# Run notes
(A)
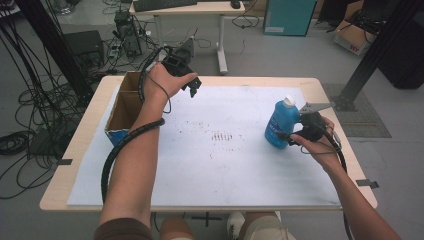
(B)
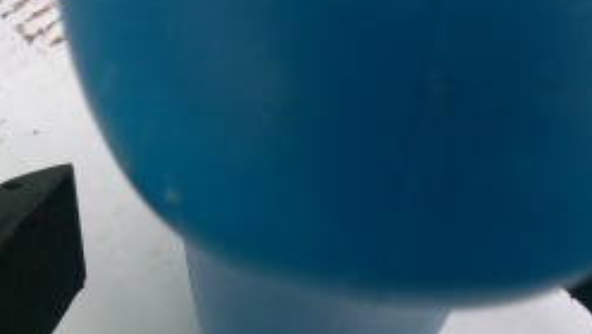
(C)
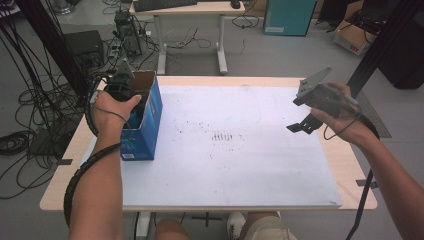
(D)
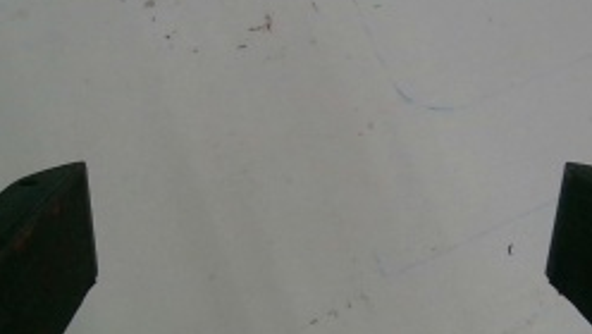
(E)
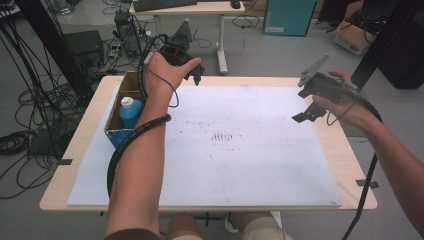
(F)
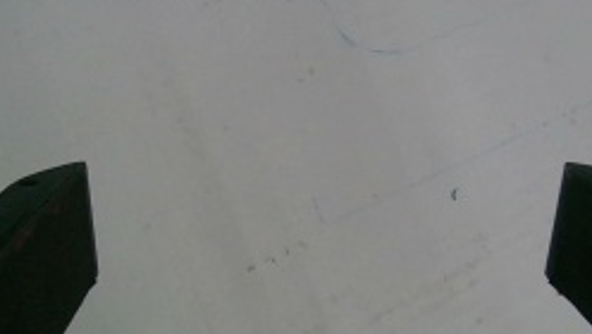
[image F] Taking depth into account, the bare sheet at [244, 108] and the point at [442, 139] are 0.114 m apart.
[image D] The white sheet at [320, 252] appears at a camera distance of 0.279 m.
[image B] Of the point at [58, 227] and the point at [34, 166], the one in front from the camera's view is the point at [58, 227].
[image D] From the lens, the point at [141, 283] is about 0.258 m away.
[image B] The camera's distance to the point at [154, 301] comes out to 0.171 m.
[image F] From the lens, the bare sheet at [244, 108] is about 0.281 m away.
